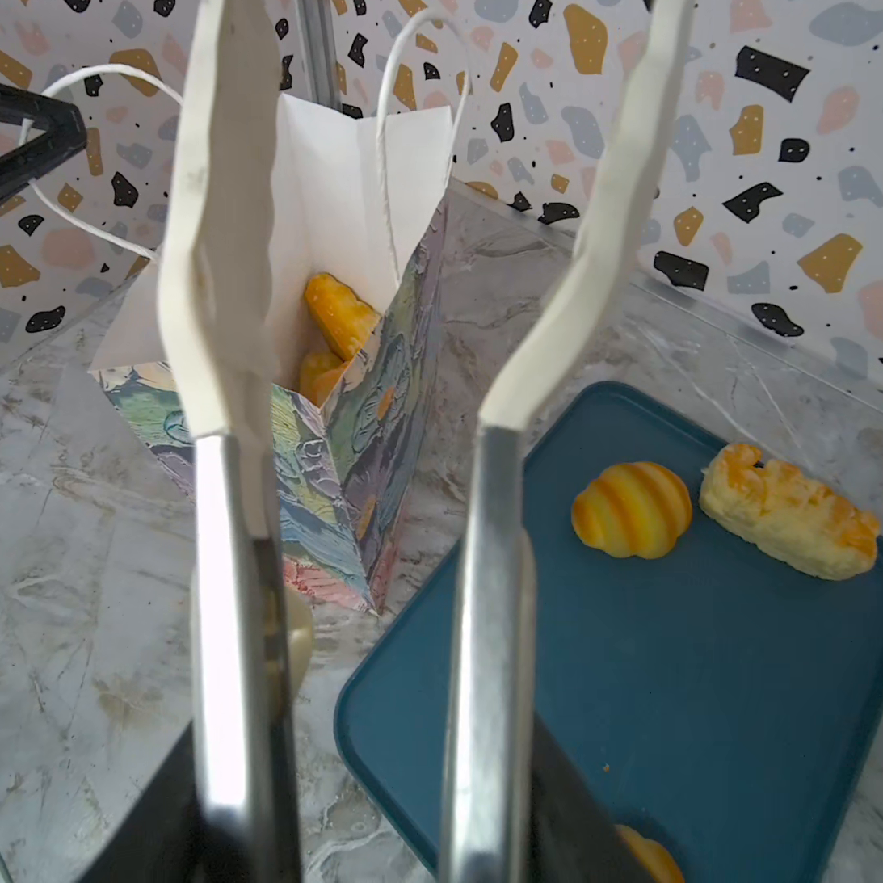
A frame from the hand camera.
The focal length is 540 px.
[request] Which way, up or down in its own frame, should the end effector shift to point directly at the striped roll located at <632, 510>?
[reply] down
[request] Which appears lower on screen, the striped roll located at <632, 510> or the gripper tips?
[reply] the gripper tips
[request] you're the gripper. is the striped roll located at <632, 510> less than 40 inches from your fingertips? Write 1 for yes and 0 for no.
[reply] 1
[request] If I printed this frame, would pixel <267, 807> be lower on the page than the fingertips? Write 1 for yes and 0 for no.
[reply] 1
